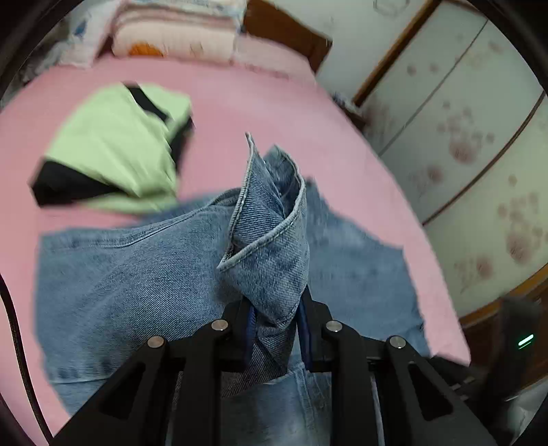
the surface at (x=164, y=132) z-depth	28.1 cm
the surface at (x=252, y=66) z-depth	94.5 cm
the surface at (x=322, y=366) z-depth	6.2 cm
